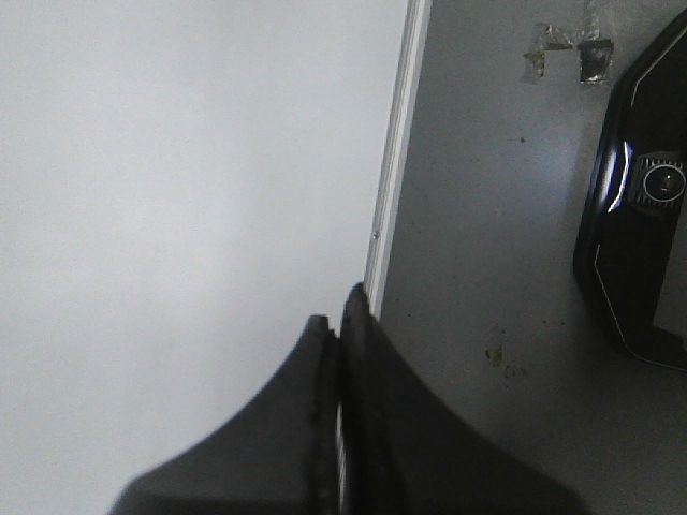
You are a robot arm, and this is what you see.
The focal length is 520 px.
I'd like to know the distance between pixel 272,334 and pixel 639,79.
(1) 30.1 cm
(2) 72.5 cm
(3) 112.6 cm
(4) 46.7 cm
2
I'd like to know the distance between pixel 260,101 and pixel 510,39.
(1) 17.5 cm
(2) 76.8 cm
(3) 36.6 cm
2
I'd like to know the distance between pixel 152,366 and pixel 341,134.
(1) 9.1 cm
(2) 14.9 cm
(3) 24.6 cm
2
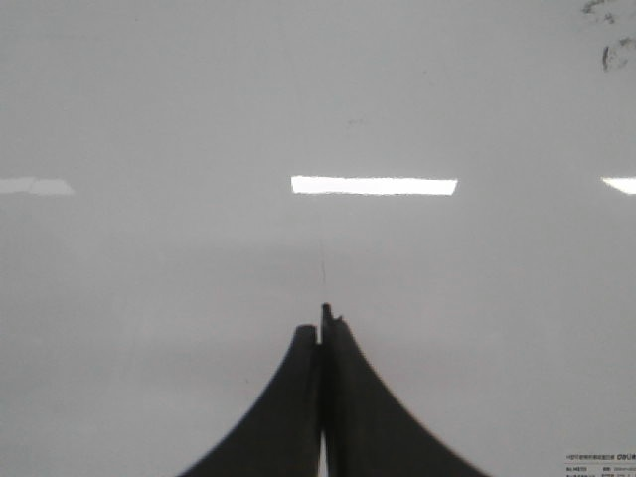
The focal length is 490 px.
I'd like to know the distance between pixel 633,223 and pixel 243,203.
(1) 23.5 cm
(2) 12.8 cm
1
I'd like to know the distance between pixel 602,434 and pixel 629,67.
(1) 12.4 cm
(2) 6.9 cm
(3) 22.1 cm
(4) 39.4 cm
3
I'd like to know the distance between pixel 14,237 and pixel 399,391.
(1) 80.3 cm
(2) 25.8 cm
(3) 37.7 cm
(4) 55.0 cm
2
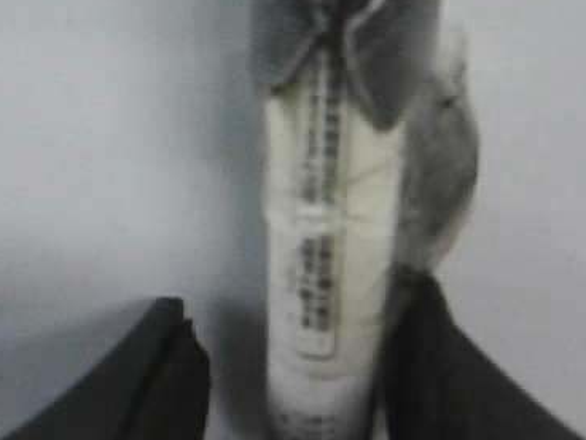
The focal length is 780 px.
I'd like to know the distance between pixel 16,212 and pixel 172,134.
3.0 cm
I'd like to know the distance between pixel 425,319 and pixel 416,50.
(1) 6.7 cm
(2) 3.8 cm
2
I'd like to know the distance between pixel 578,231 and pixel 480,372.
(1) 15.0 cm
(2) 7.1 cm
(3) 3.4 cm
3
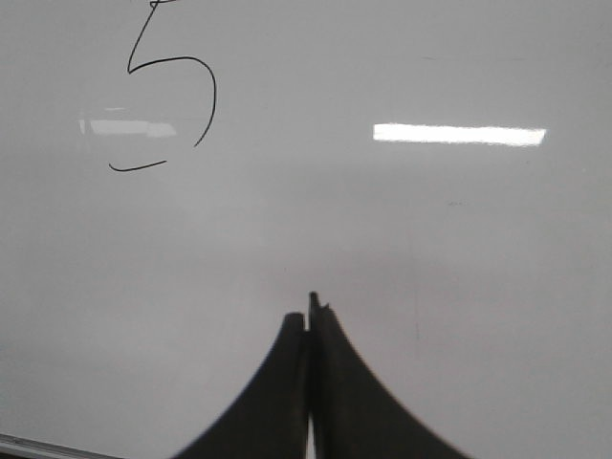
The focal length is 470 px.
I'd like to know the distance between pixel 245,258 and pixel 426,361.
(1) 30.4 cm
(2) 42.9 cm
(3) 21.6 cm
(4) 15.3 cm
4
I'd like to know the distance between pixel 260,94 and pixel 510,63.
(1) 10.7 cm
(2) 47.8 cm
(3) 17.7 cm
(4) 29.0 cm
3
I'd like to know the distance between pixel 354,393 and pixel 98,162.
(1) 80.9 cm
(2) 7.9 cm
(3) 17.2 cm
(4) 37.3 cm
4
